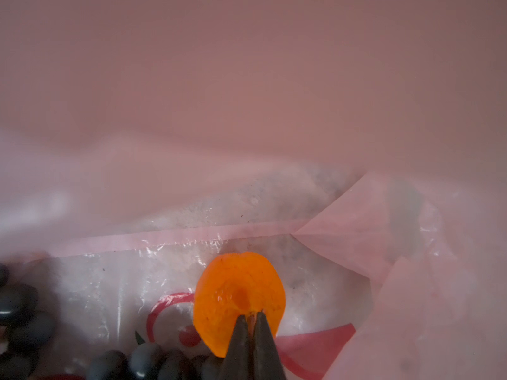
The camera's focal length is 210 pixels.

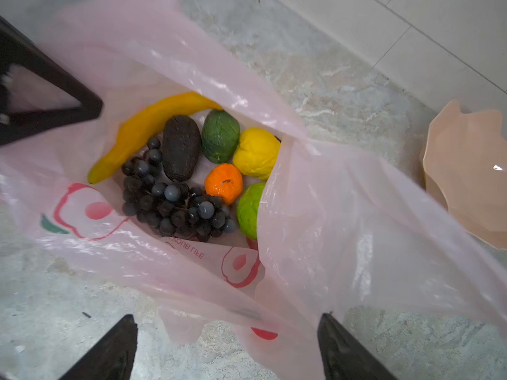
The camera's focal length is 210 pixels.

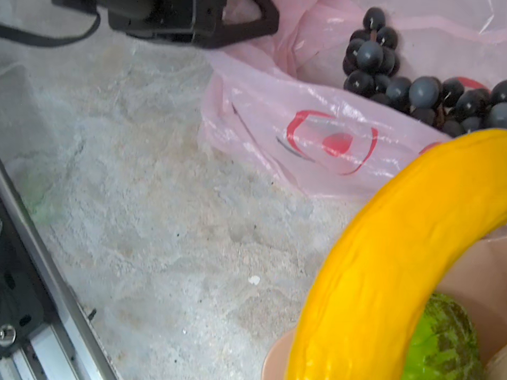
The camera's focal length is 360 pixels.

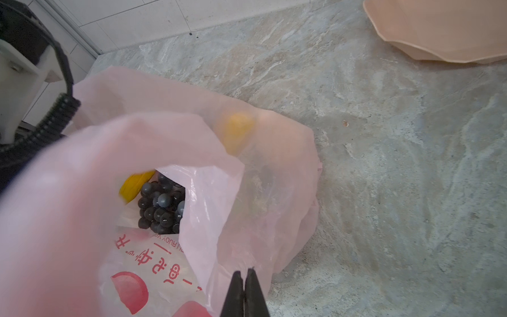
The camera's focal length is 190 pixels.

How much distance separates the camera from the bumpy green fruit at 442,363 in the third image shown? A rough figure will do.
around 152 millimeters
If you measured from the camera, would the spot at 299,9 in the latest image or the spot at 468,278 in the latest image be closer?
the spot at 468,278 in the latest image
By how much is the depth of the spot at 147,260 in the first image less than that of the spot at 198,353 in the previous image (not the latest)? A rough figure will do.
142 millimeters
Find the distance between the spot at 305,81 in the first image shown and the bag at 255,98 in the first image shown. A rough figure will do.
around 42 millimeters
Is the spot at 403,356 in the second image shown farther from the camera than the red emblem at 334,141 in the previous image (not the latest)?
yes
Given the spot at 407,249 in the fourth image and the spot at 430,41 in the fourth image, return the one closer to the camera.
the spot at 407,249 in the fourth image
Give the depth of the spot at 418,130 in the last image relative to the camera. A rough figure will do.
around 264 millimeters
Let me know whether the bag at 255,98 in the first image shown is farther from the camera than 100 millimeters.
yes
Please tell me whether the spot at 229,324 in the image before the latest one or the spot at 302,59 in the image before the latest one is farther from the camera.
the spot at 302,59 in the image before the latest one
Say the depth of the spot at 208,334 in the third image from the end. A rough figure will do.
around 255 millimeters
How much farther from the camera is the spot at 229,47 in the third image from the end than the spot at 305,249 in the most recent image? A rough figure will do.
187 millimeters
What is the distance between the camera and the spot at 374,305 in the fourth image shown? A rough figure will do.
around 196 millimeters
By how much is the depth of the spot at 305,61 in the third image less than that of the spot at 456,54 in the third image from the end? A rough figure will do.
139 millimeters
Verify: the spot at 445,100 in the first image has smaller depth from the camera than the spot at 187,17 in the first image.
no
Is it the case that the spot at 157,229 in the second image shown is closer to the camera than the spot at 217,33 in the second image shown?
yes
